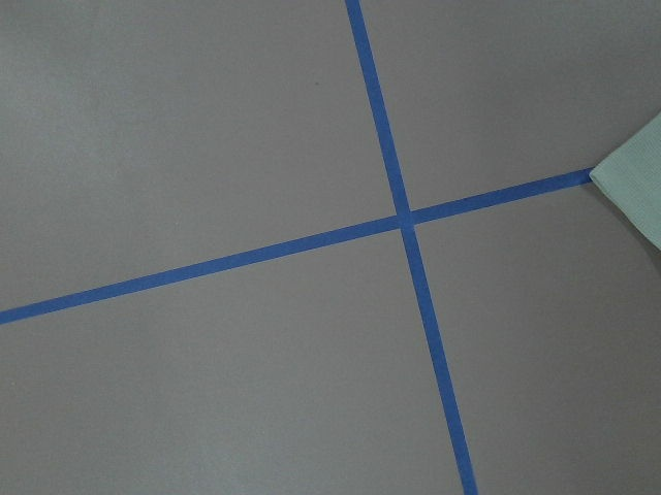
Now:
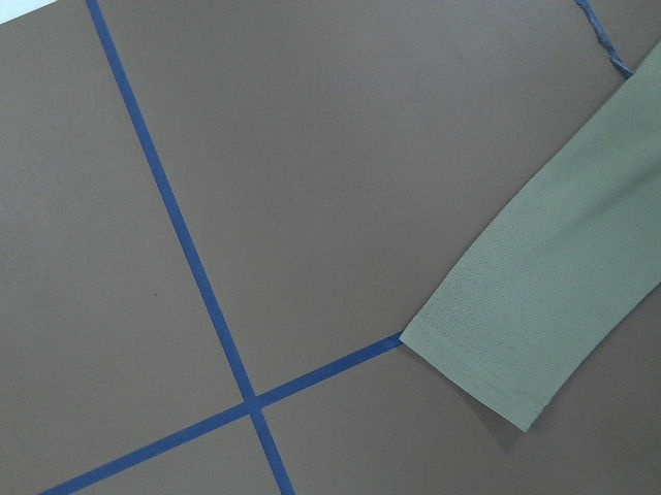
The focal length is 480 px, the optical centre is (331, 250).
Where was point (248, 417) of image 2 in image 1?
[398, 231]
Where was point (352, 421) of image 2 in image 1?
[514, 255]
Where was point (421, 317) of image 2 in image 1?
[621, 152]
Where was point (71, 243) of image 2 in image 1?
[231, 15]
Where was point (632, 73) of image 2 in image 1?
out of view
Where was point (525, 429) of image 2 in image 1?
out of view
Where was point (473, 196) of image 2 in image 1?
out of view
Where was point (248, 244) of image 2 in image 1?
[428, 41]
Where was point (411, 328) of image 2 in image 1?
[607, 163]
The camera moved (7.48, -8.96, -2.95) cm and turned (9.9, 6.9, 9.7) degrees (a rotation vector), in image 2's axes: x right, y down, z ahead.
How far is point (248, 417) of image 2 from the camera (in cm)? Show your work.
Same point in image 1: (398, 231)
Lens distortion: small
With the camera's turn undone = (398, 231) rotated by (-9.9, -6.9, -9.7) degrees = (343, 308)
Parallax in y = 308 − 417 = -109 px
Pixels from centre = 308 − 250 = 58 px
Depth = (focal length × move down − pixels from centre × move ahead) ÷ parallax = (480 × (-8.96) − 58 × (-2.95)) ÷ (-109) = (-4300.8 − (-171.1)) ÷ (-109) = -4129.7 ÷ (-109) = 37.9 cm
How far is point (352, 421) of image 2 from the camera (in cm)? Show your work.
Same point in image 1: (514, 255)
Lens distortion: small
With the camera's turn undone = (514, 255) rotated by (-9.9, -6.9, -9.7) degrees = (457, 311)
Parallax in y = 311 − 421 = -110 px
Pixels from centre = 311 − 250 = 61 px
Depth = (focal length × move down − pixels from centre × move ahead) ÷ parallax = (480 × (-8.96) − 61 × (-2.95)) ÷ (-110) = (-4300.8 − (-179.95)) ÷ (-110) = -4120.85 ÷ (-110) = 37.5 cm
